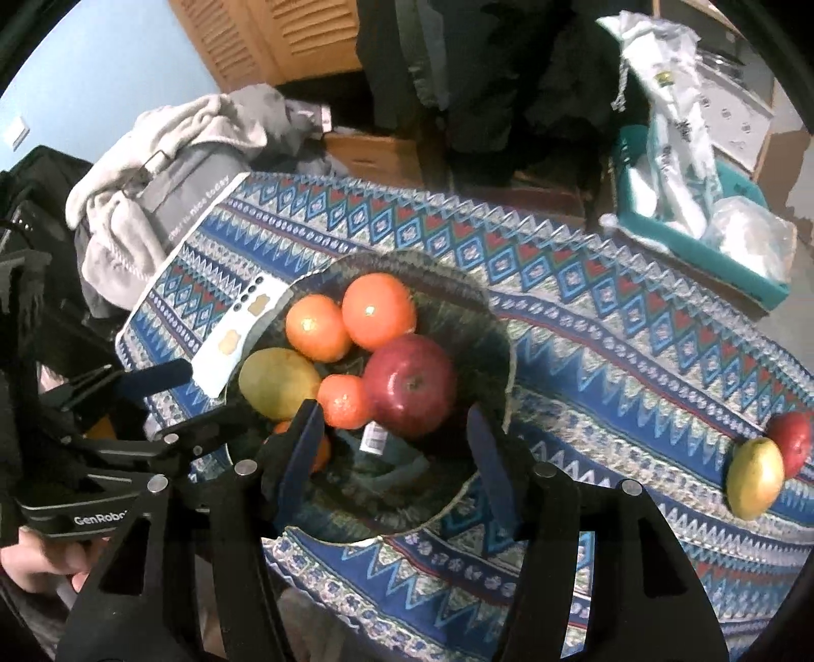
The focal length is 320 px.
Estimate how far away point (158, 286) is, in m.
0.404
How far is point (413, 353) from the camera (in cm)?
20.3
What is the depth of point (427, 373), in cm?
19.7
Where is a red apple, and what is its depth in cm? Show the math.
Location: (408, 378)
Edges: (398, 337), (424, 434)
Apparent size = √((424 - 398)² + (434 - 337)²) = 100 px
True size ≈ 6.7 cm
Distance from the camera = focal length · true size / apparent size = 320 · 6.7 / 100 = 21.4 cm
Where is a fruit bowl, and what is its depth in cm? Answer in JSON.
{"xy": [366, 495], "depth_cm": 22.4}
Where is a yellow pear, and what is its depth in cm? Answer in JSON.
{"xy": [275, 380], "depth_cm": 23.9}
